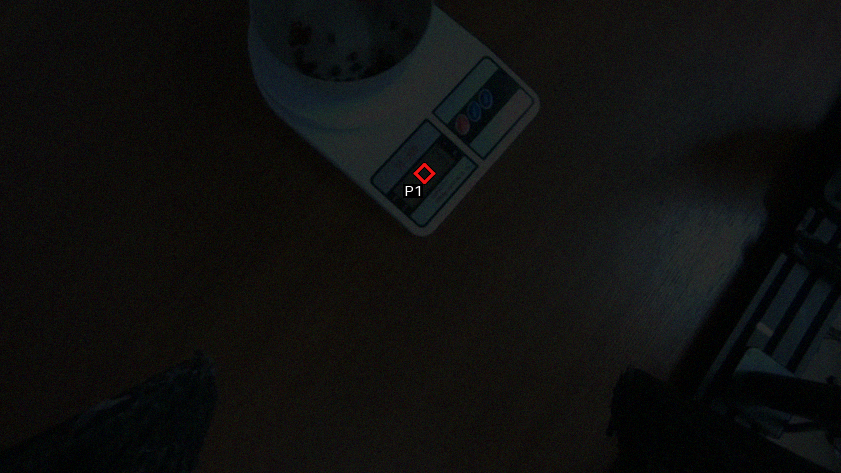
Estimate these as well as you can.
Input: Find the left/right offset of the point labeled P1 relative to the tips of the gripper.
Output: Right by 0.1 inches.
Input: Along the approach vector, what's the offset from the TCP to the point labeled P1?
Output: Approx. 9.7 inches.
